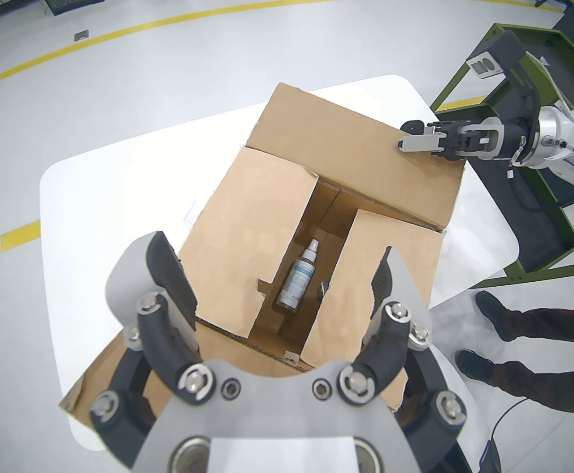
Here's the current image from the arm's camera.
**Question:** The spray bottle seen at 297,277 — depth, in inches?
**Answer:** 14.7 in.

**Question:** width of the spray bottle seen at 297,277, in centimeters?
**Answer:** 3.8 cm.

